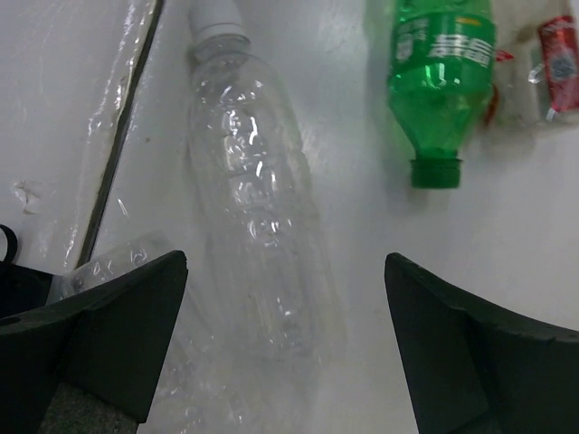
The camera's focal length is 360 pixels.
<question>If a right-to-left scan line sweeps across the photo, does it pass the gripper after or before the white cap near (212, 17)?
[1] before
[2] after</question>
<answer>1</answer>
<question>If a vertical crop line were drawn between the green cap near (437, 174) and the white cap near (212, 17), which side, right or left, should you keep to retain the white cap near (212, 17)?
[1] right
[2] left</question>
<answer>2</answer>
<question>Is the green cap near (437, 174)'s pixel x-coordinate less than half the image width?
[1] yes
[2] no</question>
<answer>2</answer>
